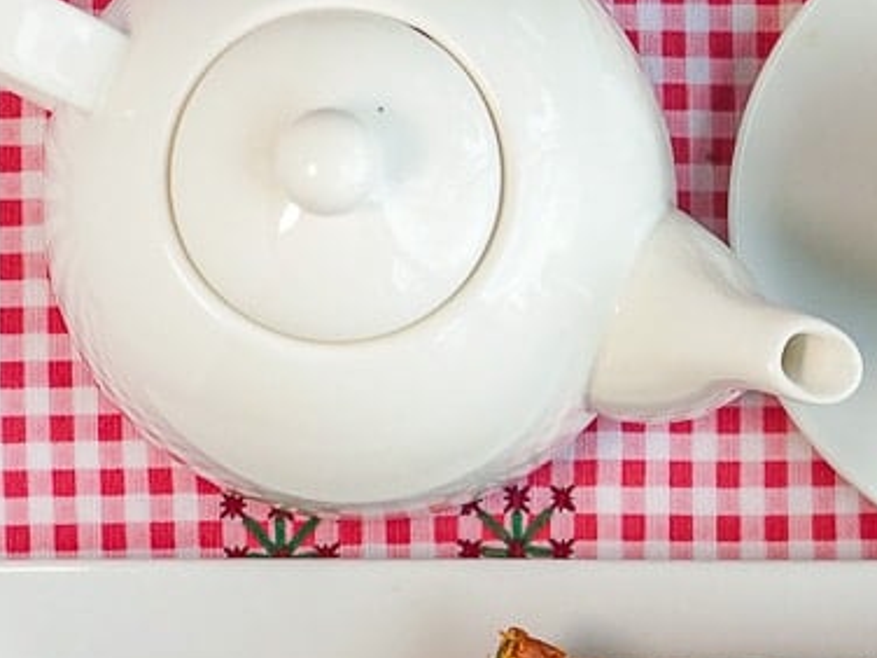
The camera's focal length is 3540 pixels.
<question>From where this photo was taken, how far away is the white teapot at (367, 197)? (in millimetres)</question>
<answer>673</answer>
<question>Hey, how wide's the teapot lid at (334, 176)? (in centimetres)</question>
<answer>6.5</answer>
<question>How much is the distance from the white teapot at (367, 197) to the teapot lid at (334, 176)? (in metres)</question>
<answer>0.021</answer>
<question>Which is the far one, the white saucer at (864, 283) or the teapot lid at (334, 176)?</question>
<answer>white saucer</answer>
